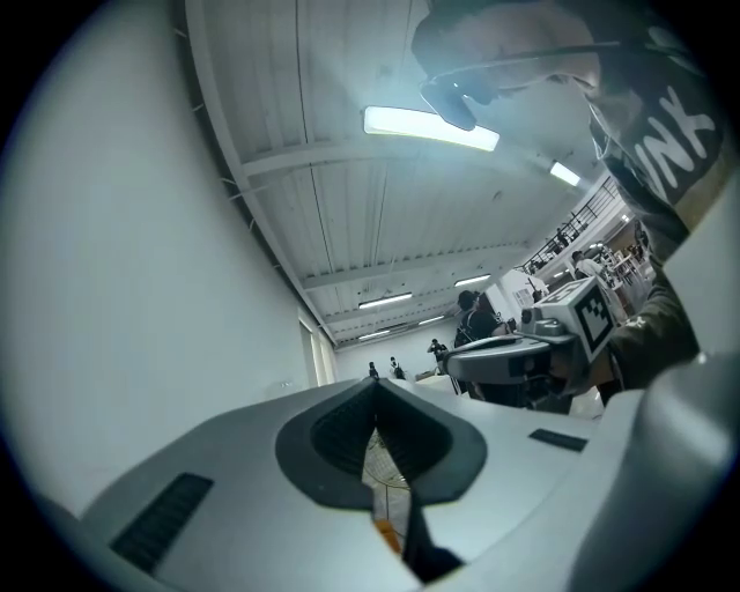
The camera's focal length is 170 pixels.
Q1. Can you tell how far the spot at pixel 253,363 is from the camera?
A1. 114.2 cm

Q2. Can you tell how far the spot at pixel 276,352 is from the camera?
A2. 162.6 cm

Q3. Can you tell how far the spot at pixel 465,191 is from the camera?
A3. 199.3 cm

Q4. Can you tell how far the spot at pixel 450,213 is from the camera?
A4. 232.7 cm

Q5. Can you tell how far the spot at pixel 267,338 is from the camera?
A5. 151.1 cm

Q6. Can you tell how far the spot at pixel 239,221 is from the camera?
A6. 131.7 cm

